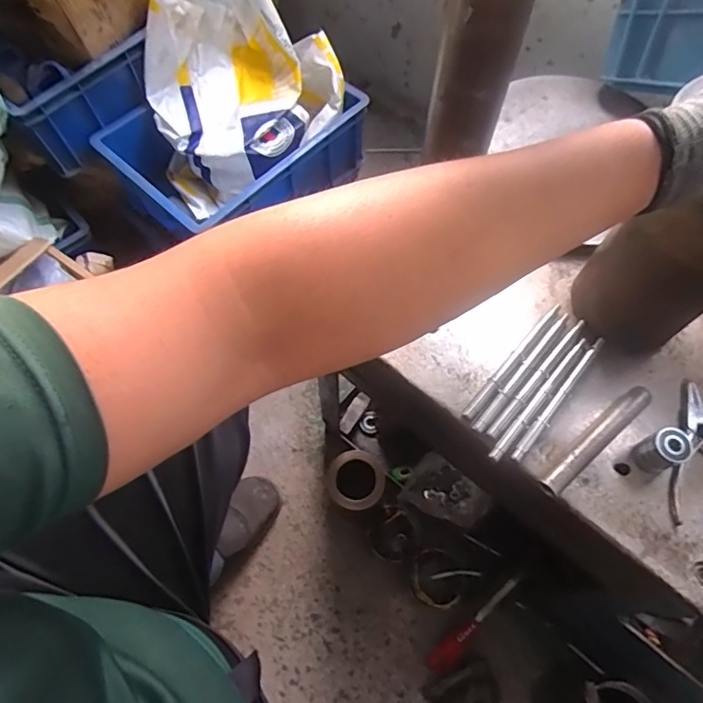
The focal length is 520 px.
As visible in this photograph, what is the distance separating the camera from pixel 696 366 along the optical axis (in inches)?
20.85

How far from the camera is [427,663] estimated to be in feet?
2.586

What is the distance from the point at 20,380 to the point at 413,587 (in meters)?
0.737

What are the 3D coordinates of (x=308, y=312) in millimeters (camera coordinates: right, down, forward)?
(-21, -19, 255)

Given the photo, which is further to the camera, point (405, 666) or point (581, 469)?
point (405, 666)

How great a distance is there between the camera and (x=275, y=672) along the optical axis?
79.6 centimetres

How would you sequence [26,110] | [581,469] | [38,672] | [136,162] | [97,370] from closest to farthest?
[97,370] → [38,672] → [581,469] → [26,110] → [136,162]

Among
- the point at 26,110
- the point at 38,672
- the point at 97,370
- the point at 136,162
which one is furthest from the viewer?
the point at 136,162

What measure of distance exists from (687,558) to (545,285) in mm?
289

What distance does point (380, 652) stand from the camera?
808 mm

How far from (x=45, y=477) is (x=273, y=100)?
856mm

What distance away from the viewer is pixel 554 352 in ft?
1.727

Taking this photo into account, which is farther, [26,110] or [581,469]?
[26,110]

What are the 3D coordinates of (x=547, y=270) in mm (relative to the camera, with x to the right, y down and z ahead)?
(217, -89, 578)

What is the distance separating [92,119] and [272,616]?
0.864 metres

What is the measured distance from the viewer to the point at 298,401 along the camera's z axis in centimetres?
97.1

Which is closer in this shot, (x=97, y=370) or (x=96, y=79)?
(x=97, y=370)

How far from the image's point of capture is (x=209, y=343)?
0.241 metres

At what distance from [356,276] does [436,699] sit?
75.4cm

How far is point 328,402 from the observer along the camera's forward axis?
0.794 m

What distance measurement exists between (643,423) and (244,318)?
0.429 meters

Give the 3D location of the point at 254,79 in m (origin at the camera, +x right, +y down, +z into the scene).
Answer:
(-0.175, -0.492, 0.947)

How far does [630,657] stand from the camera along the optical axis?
0.745 m
